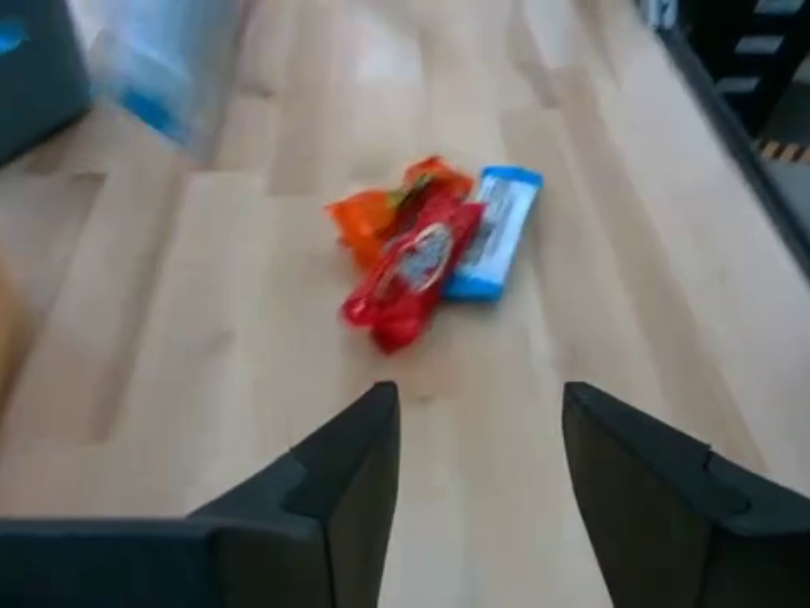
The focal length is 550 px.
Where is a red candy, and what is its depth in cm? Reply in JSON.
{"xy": [388, 306], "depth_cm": 23.5}
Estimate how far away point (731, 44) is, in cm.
54.8
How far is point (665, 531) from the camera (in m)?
0.067
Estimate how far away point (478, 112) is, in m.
0.347
